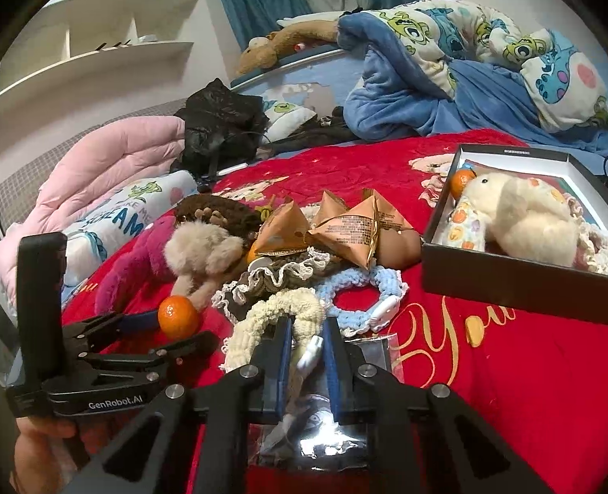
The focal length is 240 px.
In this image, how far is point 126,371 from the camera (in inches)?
3.75

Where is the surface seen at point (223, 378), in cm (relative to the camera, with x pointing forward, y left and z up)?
(7.1, 2.8, -4.5)

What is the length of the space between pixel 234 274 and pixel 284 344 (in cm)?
13.1

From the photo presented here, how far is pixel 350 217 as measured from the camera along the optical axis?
0.163 metres

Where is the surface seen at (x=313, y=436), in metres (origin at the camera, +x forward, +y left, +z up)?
(0.083, -0.004, -0.083)

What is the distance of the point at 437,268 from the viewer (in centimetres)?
13.1

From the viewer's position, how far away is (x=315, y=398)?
0.099 metres

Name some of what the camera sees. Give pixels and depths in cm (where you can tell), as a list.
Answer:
- black box (503, 285): 10.4 cm
- brown frilled scrunchie (282, 278): 15.4 cm
- clear plastic bag (345, 440)
- blue scrunchie (369, 281): 16.0 cm
- black bag (223, 119): 98.7 cm
- cream scrunchie (274, 309): 12.6 cm

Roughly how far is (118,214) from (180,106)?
1232 mm

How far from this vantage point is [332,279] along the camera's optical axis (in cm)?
16.6

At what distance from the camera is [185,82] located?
4.415ft

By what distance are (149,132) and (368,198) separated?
3.858 feet

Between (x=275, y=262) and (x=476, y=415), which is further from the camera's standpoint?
(x=275, y=262)

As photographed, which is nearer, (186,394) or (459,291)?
(186,394)

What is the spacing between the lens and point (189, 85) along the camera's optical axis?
1355 millimetres

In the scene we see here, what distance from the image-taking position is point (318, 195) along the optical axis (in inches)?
14.85

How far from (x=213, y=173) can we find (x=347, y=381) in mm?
986

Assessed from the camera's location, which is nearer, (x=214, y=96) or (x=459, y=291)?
(x=459, y=291)
